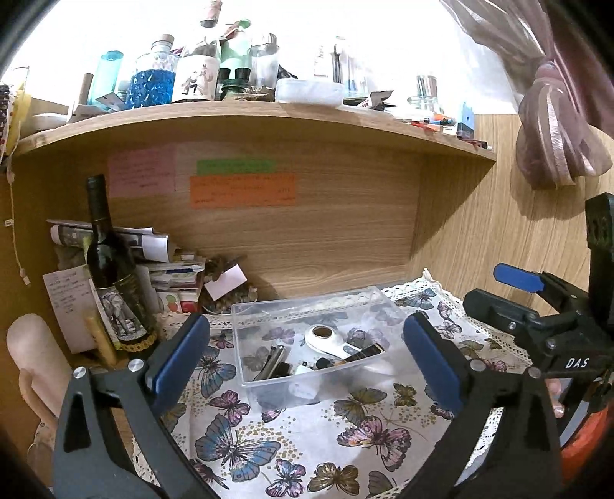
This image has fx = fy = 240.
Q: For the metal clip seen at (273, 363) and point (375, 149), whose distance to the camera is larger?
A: point (375, 149)
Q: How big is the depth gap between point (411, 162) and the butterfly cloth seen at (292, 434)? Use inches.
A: 11.4
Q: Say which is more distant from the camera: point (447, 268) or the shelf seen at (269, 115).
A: point (447, 268)
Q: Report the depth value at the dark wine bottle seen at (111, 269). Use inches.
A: 8.5
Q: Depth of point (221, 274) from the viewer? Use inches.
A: 15.2
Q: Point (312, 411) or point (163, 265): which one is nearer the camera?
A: point (312, 411)
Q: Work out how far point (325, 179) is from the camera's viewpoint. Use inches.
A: 18.1
